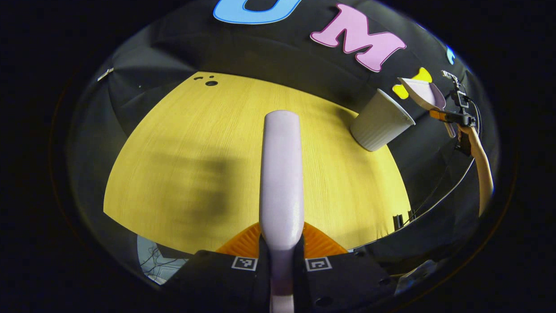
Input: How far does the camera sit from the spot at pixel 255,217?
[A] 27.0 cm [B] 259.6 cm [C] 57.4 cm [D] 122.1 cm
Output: A
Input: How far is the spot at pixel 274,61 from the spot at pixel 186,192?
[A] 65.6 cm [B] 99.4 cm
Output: A
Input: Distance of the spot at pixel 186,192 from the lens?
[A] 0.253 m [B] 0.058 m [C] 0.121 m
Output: A
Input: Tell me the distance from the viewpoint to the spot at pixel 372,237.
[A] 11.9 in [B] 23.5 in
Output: A
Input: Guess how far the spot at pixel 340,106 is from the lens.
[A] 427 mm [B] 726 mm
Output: B
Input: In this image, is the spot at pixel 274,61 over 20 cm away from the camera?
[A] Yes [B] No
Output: A
